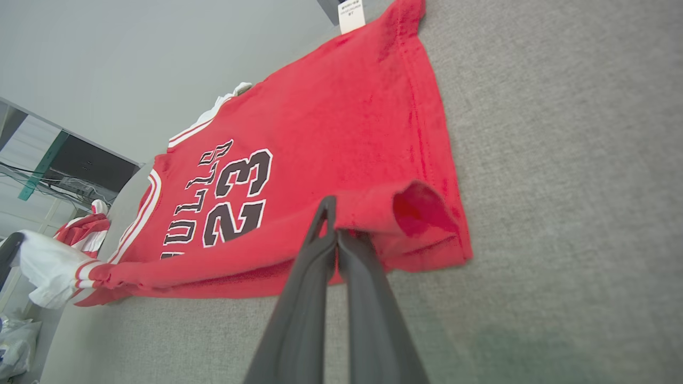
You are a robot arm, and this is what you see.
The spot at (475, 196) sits 12.2 cm from the camera.
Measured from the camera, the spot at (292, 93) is 24.0 cm away.
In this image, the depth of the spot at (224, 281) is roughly 18.7 cm.
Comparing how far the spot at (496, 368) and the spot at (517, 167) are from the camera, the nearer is the spot at (496, 368).
